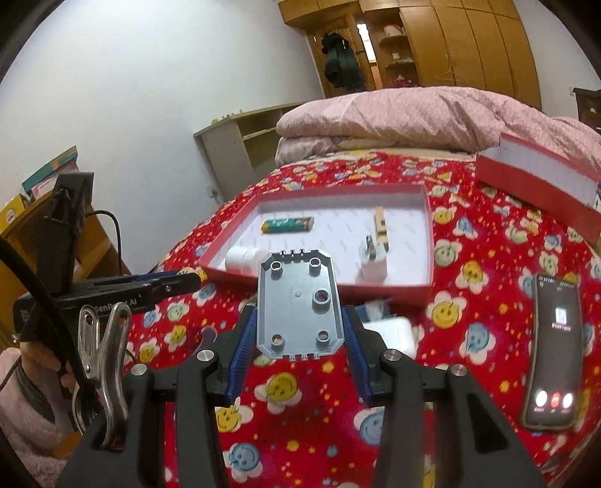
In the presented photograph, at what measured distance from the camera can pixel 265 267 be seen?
0.455 feet

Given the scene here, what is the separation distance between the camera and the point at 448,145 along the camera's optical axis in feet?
1.82

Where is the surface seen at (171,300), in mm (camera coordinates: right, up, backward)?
(-190, -70, -299)

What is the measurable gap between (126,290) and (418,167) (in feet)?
1.77

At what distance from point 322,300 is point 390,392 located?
6.8cm

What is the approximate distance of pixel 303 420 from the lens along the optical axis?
14.6cm

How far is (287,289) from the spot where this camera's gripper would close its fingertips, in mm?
18

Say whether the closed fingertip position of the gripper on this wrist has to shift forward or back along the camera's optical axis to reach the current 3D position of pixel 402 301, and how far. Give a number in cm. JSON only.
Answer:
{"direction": "forward", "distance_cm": 5.7}

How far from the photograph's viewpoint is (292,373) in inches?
7.09

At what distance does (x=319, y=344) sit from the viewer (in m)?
0.11

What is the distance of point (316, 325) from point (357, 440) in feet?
0.34

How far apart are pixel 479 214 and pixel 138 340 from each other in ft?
1.69

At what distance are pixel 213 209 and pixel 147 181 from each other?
1.847 ft

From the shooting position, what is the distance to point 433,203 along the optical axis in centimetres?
29.0

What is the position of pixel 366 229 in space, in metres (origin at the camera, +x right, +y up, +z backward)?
(0.083, 0.029, -0.286)

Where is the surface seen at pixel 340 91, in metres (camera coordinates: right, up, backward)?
(0.573, 2.319, -2.709)

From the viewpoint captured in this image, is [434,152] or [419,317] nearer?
[419,317]

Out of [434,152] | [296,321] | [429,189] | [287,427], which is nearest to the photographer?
[296,321]

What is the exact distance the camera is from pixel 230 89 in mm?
1502

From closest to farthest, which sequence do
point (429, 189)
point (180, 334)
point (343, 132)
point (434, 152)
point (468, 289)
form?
point (468, 289)
point (180, 334)
point (429, 189)
point (434, 152)
point (343, 132)

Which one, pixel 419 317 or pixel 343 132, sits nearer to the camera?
pixel 419 317

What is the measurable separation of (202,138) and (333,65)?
212.0 centimetres

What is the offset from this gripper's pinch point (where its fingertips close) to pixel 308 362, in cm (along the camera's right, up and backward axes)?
(0.6, -5.8, -5.5)

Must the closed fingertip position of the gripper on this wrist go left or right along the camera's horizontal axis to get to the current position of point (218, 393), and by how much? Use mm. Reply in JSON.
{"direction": "left", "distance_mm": 29}

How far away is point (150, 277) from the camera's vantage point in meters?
0.18

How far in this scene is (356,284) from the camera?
19.1cm

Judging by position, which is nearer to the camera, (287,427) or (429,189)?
(287,427)
